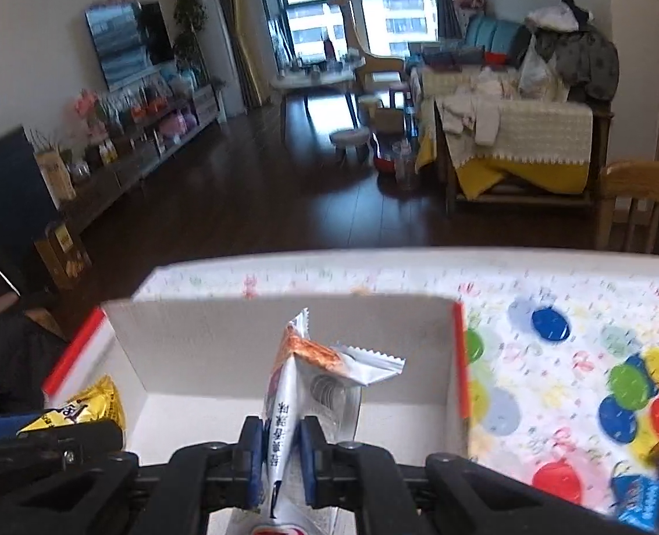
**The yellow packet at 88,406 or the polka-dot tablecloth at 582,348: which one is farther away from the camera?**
The polka-dot tablecloth.

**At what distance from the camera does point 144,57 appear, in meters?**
3.23 meters.

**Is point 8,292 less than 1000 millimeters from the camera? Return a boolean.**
False

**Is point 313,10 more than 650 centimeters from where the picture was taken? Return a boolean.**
False

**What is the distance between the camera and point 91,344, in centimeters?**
29 centimeters.

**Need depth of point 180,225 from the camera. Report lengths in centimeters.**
235 centimeters.

